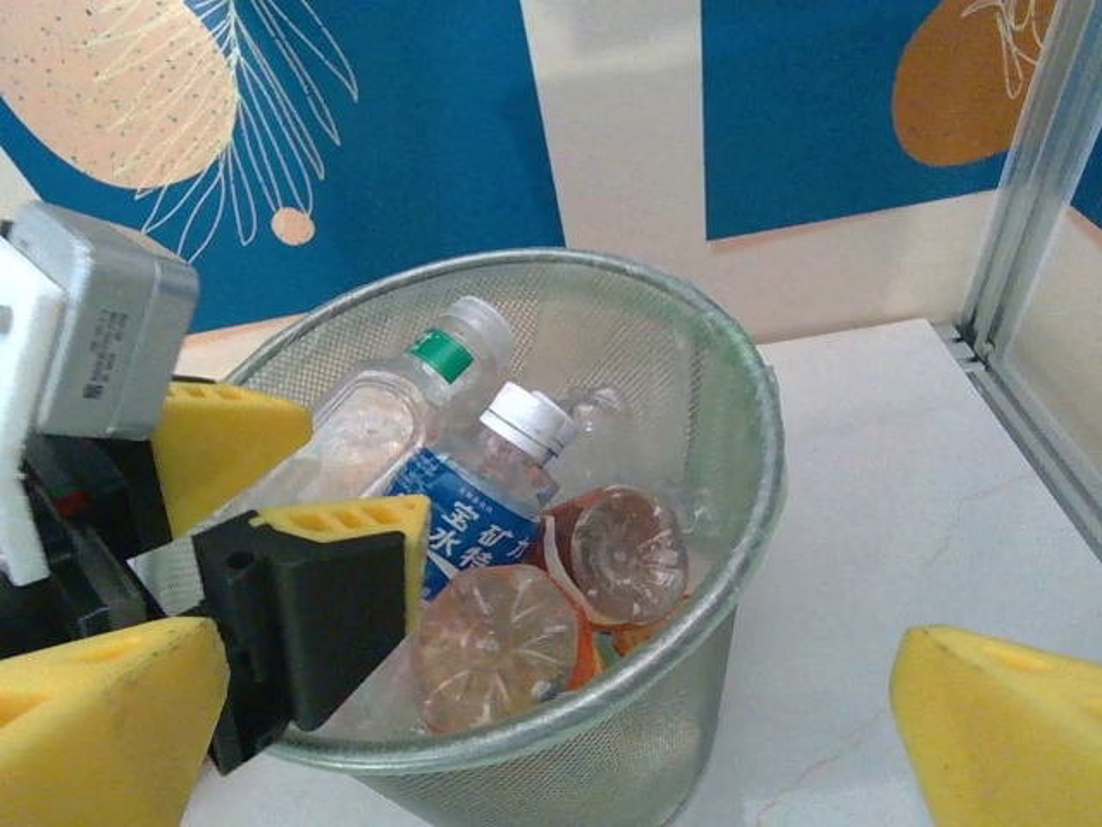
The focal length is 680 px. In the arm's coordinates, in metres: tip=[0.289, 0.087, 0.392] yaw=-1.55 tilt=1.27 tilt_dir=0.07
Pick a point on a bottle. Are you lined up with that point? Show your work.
Bottle: at (479, 478)
Where the gripper would land if lowered straight down: below the picture
Offset right in the picture ≈ -0.048 m
Offset up in the picture ≈ 0.127 m
Picture right, in the arm's axes = (cos(yaw), sin(yaw)) = (cos(-1.55), sin(-1.55)) = (0.021, -1.000)
Picture up, in the arm's axes = (-sin(yaw), cos(yaw)) = (1.000, 0.021)
Move = offset right * picture right + offset up * picture up = -0.048 * (0.021, -1.000) + 0.127 * (1.000, 0.021) = (0.126, 0.051) m
Goal = tip + move = (0.289, 0.087) + (0.126, 0.051) = (0.415, 0.138) m
Length of the move = sqrt(0.126^2 + 0.051^2) = 0.136 m
Lined up (within 0.02 m)? 0.136 >= 0.02, so no
